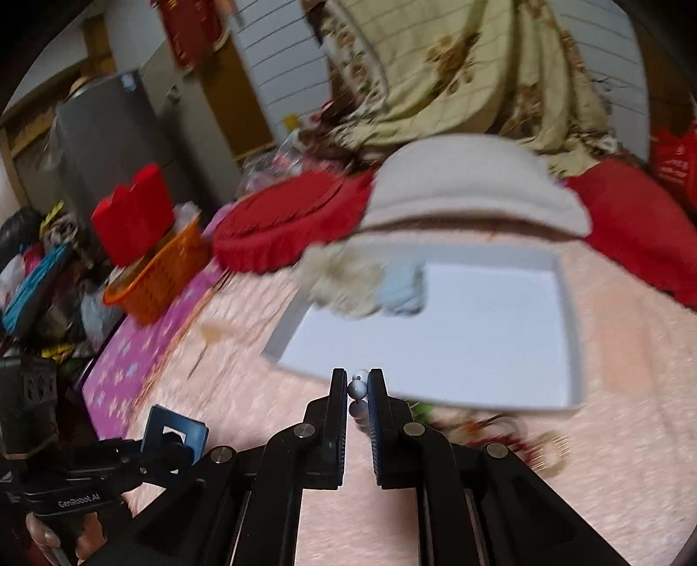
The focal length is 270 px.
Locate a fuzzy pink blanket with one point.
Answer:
(610, 414)

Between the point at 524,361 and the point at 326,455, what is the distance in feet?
0.776

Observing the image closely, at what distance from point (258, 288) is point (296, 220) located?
0.442 feet

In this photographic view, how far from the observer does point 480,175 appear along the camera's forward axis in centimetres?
33.7

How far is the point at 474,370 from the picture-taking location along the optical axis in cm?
23.7

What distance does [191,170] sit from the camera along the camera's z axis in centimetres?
138.2

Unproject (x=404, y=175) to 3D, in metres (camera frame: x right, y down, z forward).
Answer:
(0.090, -0.227, 0.408)

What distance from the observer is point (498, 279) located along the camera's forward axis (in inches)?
11.92

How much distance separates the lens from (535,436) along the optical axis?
173mm

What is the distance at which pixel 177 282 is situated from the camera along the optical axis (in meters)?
0.552

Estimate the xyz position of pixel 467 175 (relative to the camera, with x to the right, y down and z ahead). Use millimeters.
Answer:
(179, -205, 347)

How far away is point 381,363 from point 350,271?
12.7 centimetres

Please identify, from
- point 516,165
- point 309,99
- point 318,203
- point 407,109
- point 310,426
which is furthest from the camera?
point 309,99

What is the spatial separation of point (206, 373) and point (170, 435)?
7.69 inches

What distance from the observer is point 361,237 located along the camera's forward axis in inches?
17.88

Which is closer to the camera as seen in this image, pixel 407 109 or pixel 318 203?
pixel 318 203

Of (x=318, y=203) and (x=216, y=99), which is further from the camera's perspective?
(x=216, y=99)

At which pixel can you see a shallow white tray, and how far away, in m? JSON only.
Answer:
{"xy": [566, 305], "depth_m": 0.231}

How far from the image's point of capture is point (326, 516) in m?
0.181
